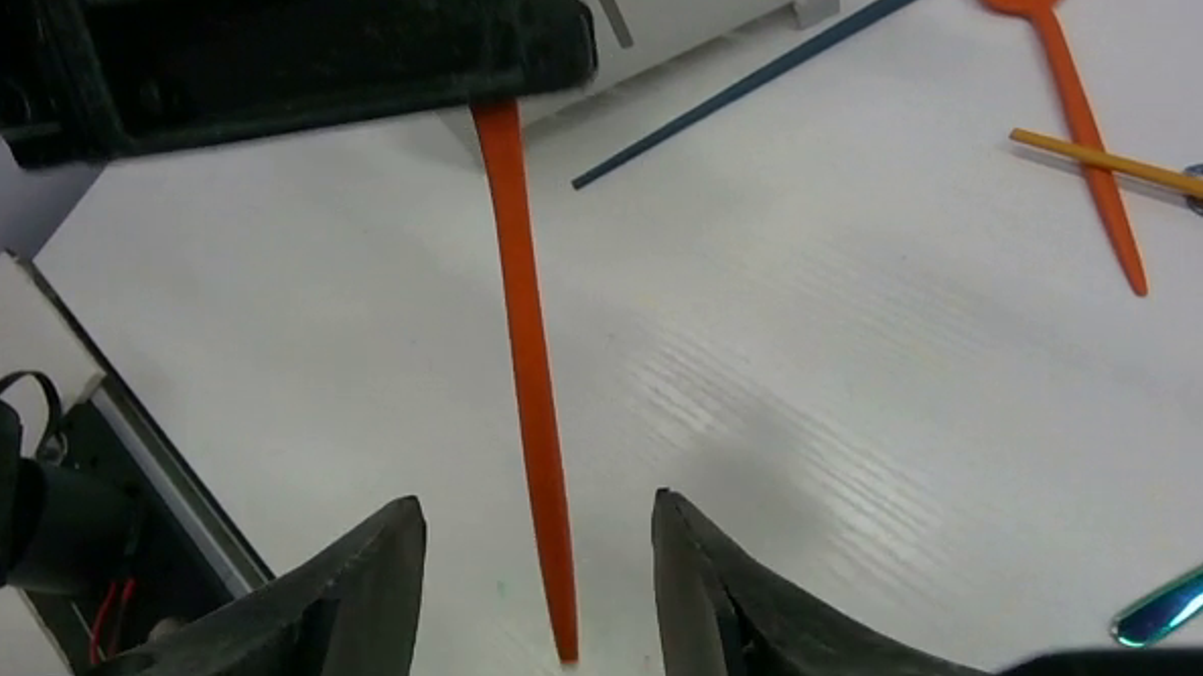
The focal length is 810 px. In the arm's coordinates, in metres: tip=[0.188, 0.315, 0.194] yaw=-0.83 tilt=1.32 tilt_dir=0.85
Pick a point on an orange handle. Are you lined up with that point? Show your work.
Orange handle: pixel (1082, 124)
Going straight down, the gripper lands at: (742, 640)
Error right in the picture ≈ 0.151 m
Error up in the picture ≈ 0.177 m
Picture right, in the arm's axes = (cos(yaw), sin(yaw)) = (cos(-0.83), sin(-0.83)) = (0.675, -0.738)
Picture up, in the arm's axes = (-sin(yaw), cos(yaw)) = (0.738, 0.675)
Move = error right · picture right + error up · picture up = 0.151 · (0.675, -0.738) + 0.177 · (0.738, 0.675) = (0.233, 0.008) m
Goal = tip + move = (0.188, 0.315) + (0.233, 0.008) = (0.421, 0.323) m
Distance to move = √(0.233² + 0.008²) = 0.233 m
Lined up (within 0.02 m)? 0.233 ≥ 0.02, so no
